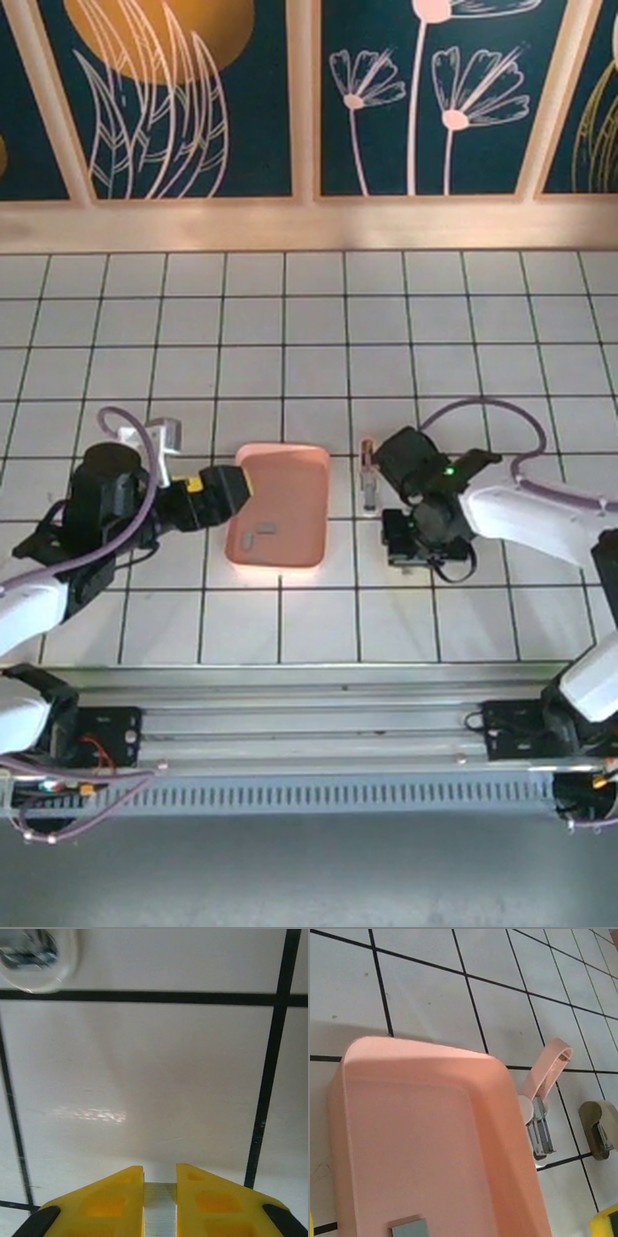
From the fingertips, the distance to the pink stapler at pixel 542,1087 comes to 219 mm.
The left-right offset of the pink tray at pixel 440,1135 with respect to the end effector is 19 mm left.
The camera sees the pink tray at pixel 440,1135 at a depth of 247 mm.
